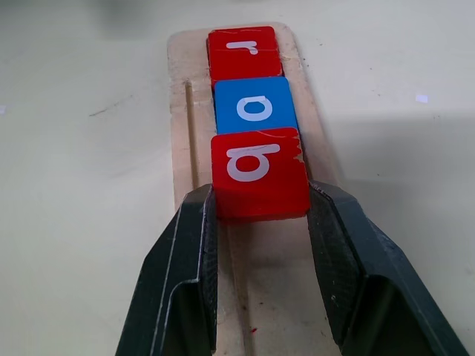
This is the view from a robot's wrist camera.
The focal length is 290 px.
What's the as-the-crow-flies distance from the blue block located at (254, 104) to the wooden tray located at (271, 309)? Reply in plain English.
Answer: Straight-line distance, the blue block located at (254, 104) to the wooden tray located at (271, 309): 7.5 cm.
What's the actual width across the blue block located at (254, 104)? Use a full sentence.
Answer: The true width of the blue block located at (254, 104) is 3.0 cm.
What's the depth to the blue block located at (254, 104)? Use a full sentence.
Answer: Looking through the camera, the blue block located at (254, 104) is about 11.7 cm away.
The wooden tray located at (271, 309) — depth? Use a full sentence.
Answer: In this image, the depth of the wooden tray located at (271, 309) is roughly 9.2 cm.
